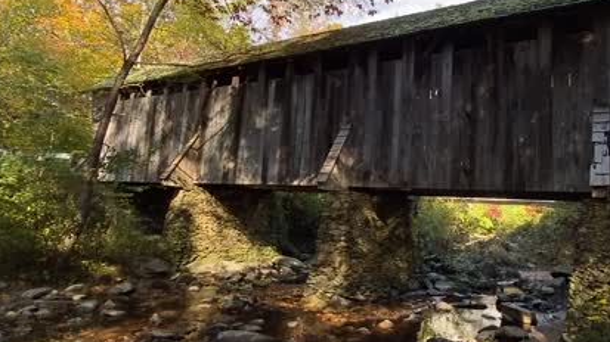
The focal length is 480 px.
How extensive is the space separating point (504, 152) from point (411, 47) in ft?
9.69

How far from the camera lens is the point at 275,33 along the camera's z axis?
2598 centimetres

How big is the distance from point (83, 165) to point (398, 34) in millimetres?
7212

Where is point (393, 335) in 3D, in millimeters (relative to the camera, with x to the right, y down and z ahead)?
(1462, 2680, 7891)

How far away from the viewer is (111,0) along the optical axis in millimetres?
20919

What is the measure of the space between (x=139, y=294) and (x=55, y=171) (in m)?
2.99

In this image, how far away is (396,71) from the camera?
9.96 metres

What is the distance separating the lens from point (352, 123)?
34.7 ft

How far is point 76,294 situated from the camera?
9236mm

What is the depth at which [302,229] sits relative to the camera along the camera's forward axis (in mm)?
18061

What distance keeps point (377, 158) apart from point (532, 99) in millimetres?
3326

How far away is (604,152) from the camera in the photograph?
6843mm

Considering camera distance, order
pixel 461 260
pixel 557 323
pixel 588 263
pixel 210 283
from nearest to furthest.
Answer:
pixel 588 263 < pixel 557 323 < pixel 210 283 < pixel 461 260

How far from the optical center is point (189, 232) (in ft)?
44.7

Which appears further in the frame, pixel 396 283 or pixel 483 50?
pixel 396 283

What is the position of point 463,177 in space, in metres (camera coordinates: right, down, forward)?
(2.99, 0.13, 8.87)

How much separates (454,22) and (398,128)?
242 centimetres

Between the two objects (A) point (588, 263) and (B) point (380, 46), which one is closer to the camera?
(A) point (588, 263)

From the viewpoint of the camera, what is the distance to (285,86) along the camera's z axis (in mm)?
12084

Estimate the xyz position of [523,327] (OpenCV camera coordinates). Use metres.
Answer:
(3.82, 2.75, 8.17)

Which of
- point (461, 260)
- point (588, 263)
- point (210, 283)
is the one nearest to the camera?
point (588, 263)

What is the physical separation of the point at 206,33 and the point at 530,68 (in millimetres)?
14251

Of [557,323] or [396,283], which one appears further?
[396,283]
